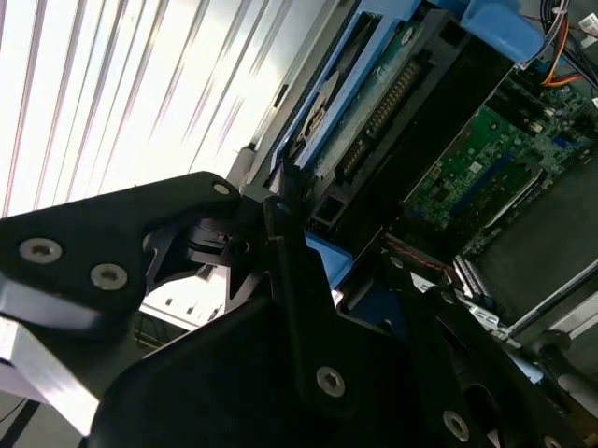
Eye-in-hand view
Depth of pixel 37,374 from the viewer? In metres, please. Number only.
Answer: 0.067
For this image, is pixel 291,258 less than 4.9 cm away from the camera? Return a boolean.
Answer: false
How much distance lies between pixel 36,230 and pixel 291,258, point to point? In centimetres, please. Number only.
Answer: 5.5
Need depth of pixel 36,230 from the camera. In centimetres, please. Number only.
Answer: 7.2
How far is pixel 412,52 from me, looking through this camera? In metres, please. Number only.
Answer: 0.107
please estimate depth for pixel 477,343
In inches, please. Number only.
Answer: 4.2
